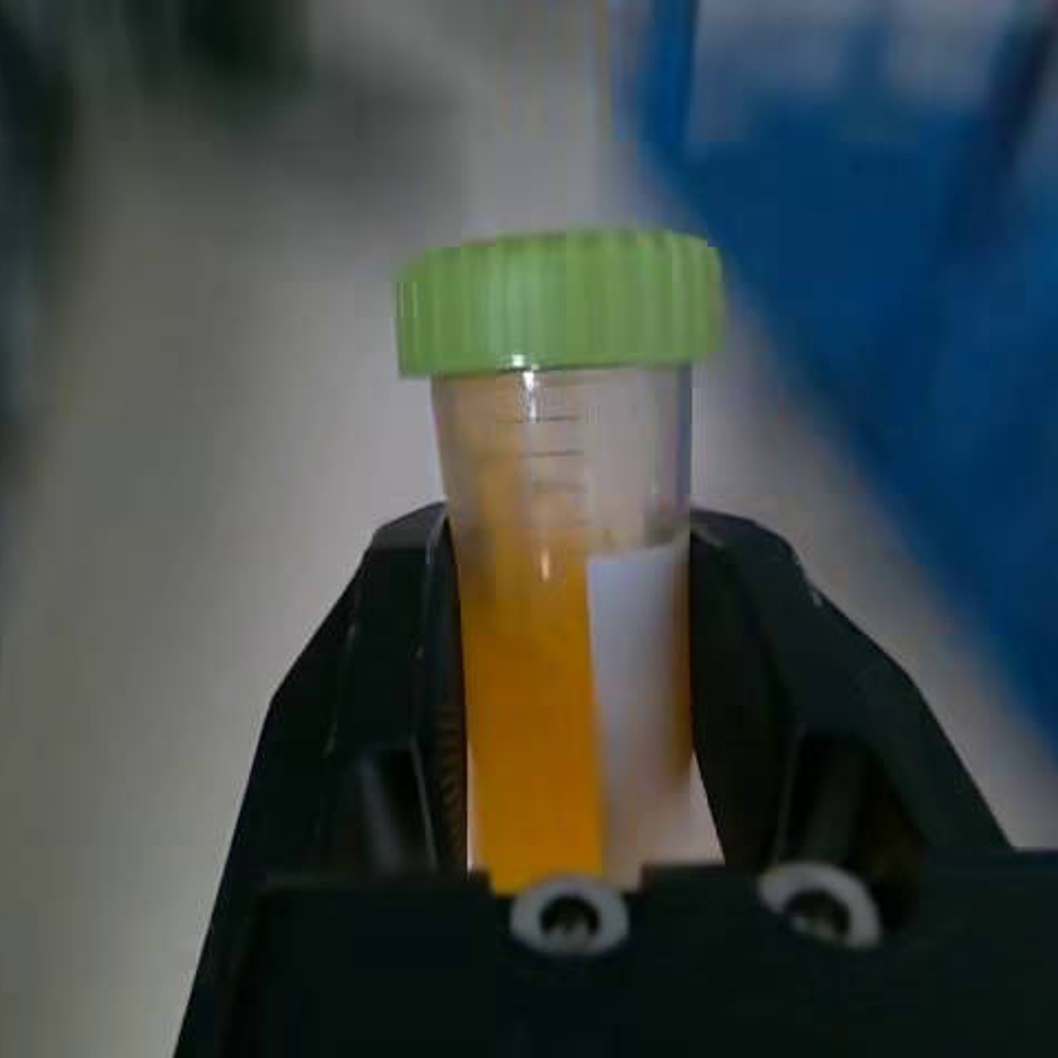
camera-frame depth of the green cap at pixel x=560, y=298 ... 8 centimeters.
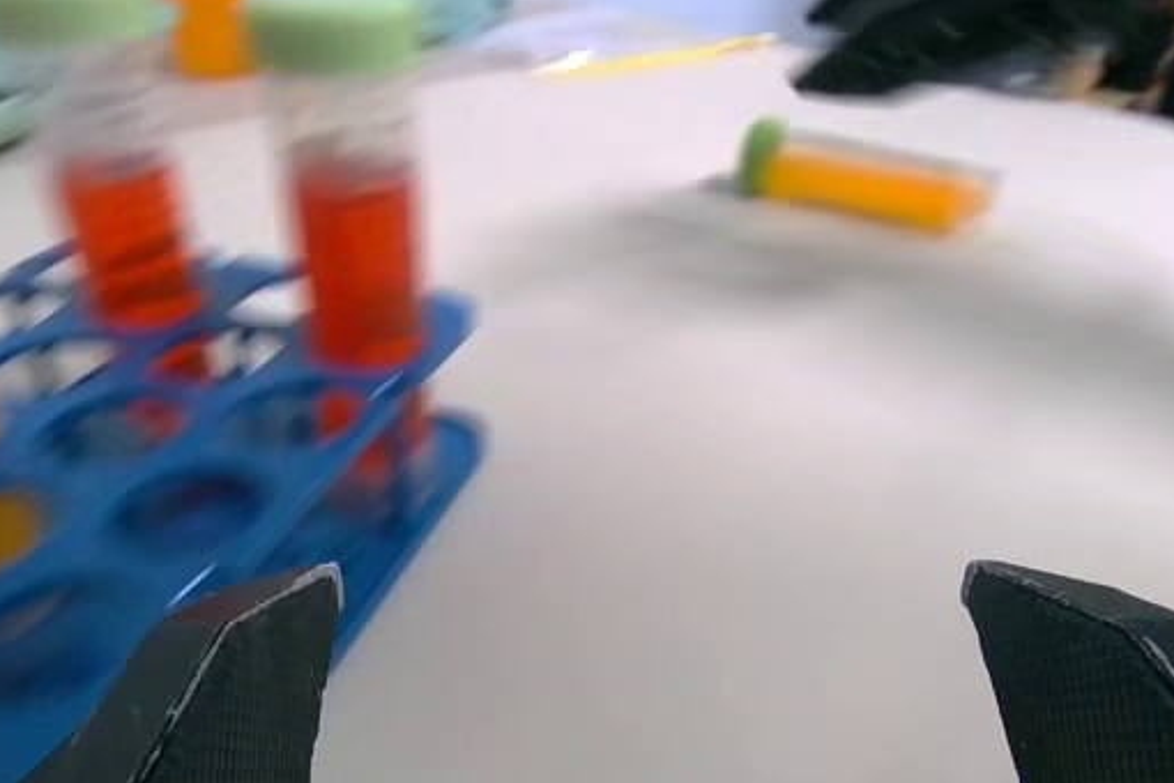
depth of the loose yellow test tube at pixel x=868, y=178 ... 42 centimeters.
